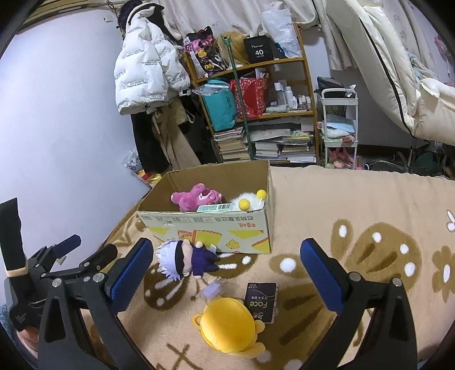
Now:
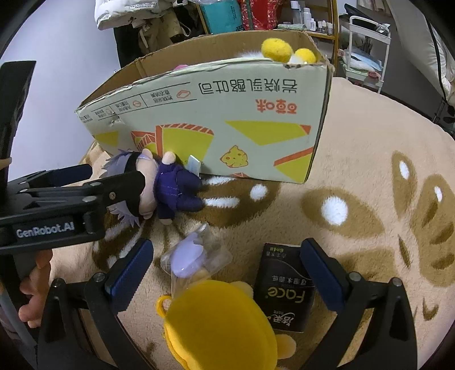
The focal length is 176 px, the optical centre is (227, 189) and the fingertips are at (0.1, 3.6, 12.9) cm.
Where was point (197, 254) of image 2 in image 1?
[216, 287]
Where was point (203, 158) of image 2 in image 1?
[217, 245]
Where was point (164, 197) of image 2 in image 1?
[197, 264]
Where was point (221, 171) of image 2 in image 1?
[226, 250]
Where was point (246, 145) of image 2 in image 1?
[237, 239]
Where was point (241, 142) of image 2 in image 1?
[234, 238]
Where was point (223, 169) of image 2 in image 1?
[227, 249]
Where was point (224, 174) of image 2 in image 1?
[228, 252]
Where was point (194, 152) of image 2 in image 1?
[213, 242]
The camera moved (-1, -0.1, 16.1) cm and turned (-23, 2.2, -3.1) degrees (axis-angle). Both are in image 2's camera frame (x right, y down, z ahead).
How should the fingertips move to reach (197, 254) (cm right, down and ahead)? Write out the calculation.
Match in image 1: (216, 287)
Lens distortion: too large to triangulate
Depth by eye ≈ 10.8 cm
Right of the camera ≈ -1.9 cm
Down from the camera ≈ 4.3 cm
Offset = (right, down, depth) - fingertips = (-1.9, 4.3, 10.8) - (0.1, 3.6, 12.9) = (-2.0, 0.7, -2.1) cm
Between the fingers? maybe
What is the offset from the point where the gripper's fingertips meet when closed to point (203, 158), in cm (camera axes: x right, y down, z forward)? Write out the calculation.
Match in image 1: (217, 245)
Lens distortion: too large to triangulate
Depth by eye ≈ 15.6 cm
Right of the camera = (x - centre x) × depth / focal length = (203 - 227) × 15.6 / 176 = -2.1 cm
Down from the camera = (y - centre y) × depth / focal length = (158 - 189) × 15.6 / 176 = -2.7 cm
Offset = (right, down, depth) - fingertips = (-2.1, -2.7, 15.6) - (0.1, 3.6, 12.9) = (-2.2, -6.3, 2.7) cm
Between the fingers? no
